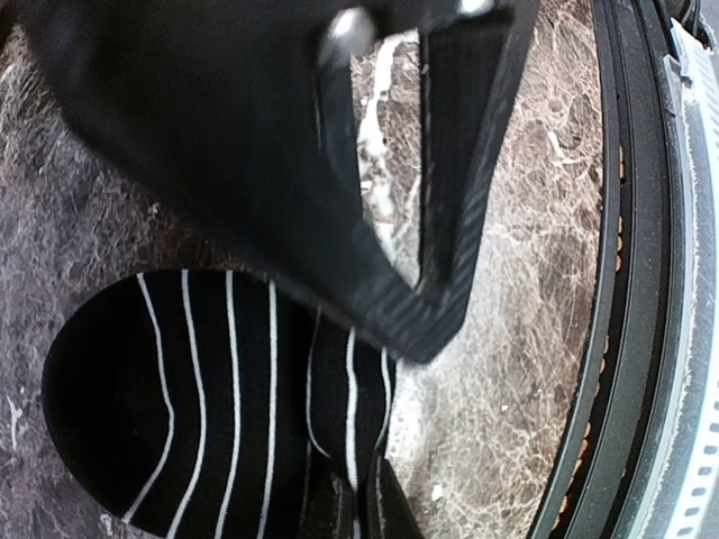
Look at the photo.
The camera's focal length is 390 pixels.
Report the depth value at pixel [551, 382]. Tell me briefly.
=> About 0.11 meters from the camera.
So how far away from us is pixel [525, 382] in this picture? Answer in a sentence.
=> The camera is 0.11 meters from pixel [525, 382].
I'm checking: pixel [626, 289] further than 0.09 meters from the camera? (yes/no)
=> Yes.
Along the viewing direction, how far away is pixel [527, 317]? Answer in a sentence.
=> I'd estimate 0.12 meters.
Distance of pixel [611, 515] from the lens? Answer in a sentence.
=> The depth is 0.11 meters.
